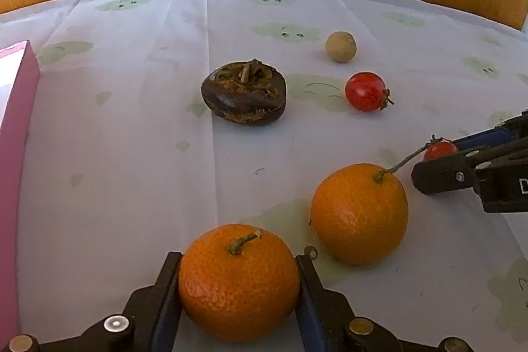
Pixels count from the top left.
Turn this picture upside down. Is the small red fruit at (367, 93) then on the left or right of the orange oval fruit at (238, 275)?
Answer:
left
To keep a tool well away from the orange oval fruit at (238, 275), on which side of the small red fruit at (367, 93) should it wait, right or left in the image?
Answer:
right
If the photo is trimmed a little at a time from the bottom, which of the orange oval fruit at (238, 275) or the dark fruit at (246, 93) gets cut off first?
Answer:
the orange oval fruit
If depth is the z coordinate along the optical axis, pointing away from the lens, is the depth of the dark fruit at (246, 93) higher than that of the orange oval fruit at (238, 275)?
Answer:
yes
